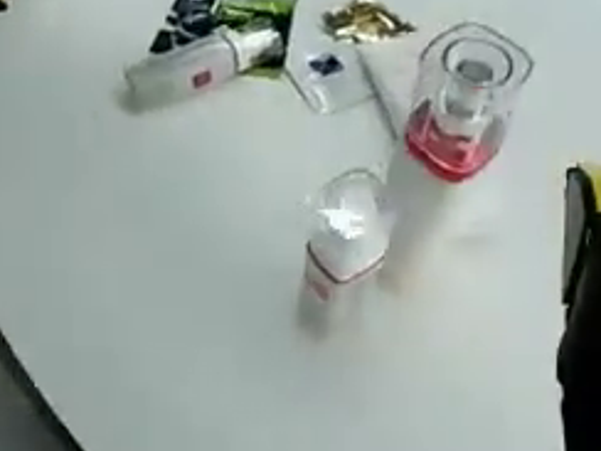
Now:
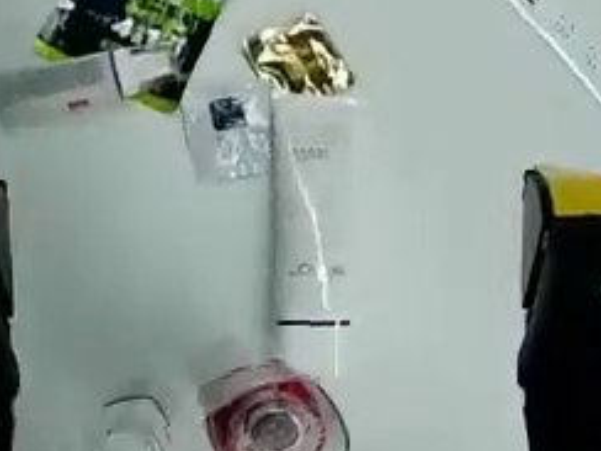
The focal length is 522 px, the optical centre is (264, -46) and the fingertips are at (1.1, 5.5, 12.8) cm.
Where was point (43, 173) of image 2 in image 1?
[178, 138]
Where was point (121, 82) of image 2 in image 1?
[237, 50]
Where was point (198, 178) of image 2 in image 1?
[316, 111]
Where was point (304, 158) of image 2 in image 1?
[399, 80]
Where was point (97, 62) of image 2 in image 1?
[211, 40]
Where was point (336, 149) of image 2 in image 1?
[422, 67]
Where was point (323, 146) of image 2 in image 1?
[411, 68]
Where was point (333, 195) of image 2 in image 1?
[431, 97]
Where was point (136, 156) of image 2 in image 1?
[259, 109]
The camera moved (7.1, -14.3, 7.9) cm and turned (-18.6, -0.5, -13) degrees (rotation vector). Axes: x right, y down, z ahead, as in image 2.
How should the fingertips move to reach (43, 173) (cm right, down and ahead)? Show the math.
Match in image 1: (178, 138)
Lens distortion: too large to triangulate
Depth ≈ 29.4 cm
Right of the camera ≈ -14.3 cm
Down from the camera ≈ 14.2 cm
Offset = (right, down, depth) − fingertips = (-14.3, 14.2, 29.4) − (1.1, 5.5, 12.8) = (-15.4, 8.7, 16.6) cm
Between the fingers? no
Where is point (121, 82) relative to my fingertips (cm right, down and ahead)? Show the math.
Match in image 1: (237, 50)
Lens distortion: small
With the camera's turn undone = (237, 50) rotated by (18.6, 0.5, 13) degrees = (240, -128)
Disparity in y = -128 − 82 = -210 px
Pixels from centre = -128 − (-46) = -82 px
Depth = (focal length × move down − pixels from centre × move ahead) / disparity = (522 × (-14.3) − (-82) × 7.9) / (-210) = (-7464.6 − (-647.8)) / (-210) = -6816.8 / (-210) = 32.5 cm
Right of the camera ≈ -9.3 cm
Down from the camera ≈ 8.4 cm
Offset = (right, down, depth) − fingertips = (-9.3, 8.4, 32.5) − (1.1, 5.5, 12.8) = (-10.4, 2.9, 19.7) cm
Between the fingers? no
